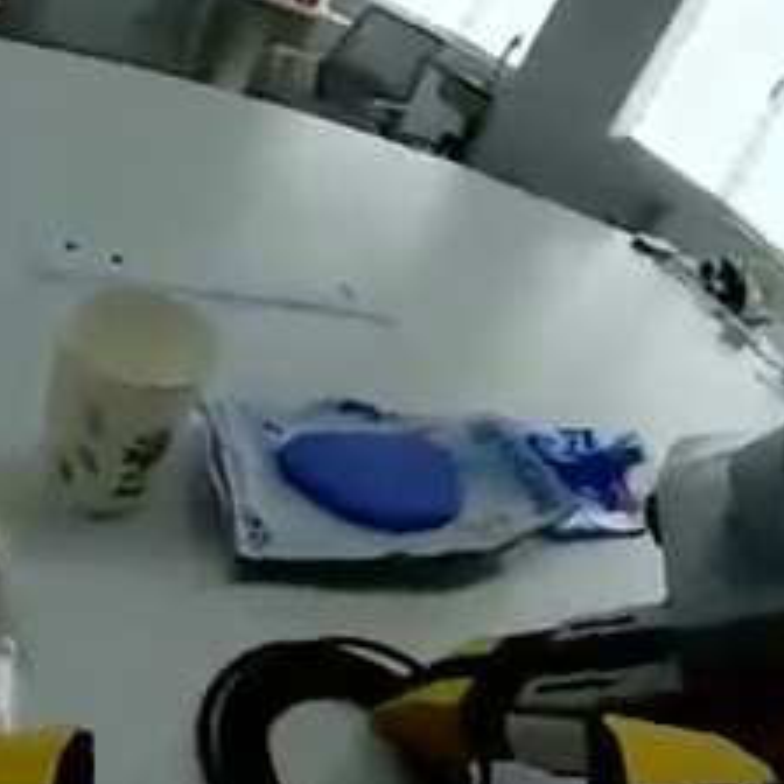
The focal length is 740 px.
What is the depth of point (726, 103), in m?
2.323
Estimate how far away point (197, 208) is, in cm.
61.3
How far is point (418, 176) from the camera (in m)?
1.074
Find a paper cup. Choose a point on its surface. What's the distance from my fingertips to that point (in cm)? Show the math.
Where the fingertips would meet: at (326, 693), depth ≈ 12.4 cm
Paper cup: at (134, 348), depth ≈ 29.6 cm
Ahead = object depth − fingertip depth = 29.6 − 12.4 = 17.2 cm
Right of the fingertips ≈ -8.2 cm
Down from the fingertips ≈ -7.5 cm
Straight-line distance = √(ahead² + right² + down²) = √(17.2² + (-8.2)² + (-7.5)²) = 20.5 cm
